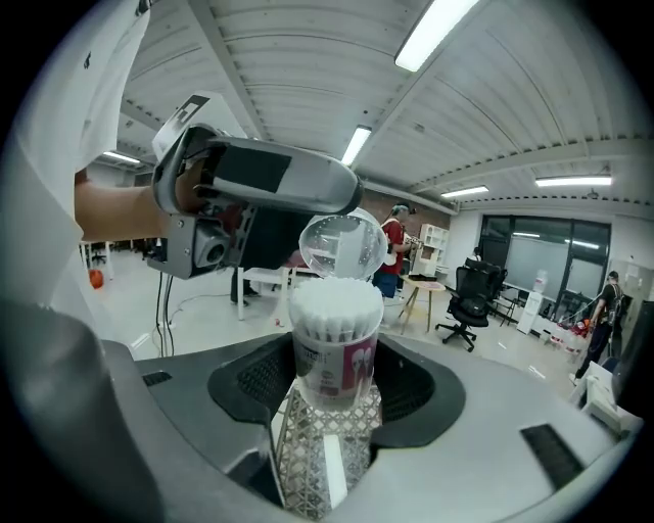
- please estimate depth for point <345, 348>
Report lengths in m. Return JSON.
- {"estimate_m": 0.07}
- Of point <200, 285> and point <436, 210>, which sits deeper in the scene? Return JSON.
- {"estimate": "point <436, 210>"}
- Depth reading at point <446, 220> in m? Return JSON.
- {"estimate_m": 4.42}
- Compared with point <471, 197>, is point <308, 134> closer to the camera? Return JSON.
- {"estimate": true}
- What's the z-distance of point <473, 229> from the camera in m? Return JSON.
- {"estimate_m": 3.57}
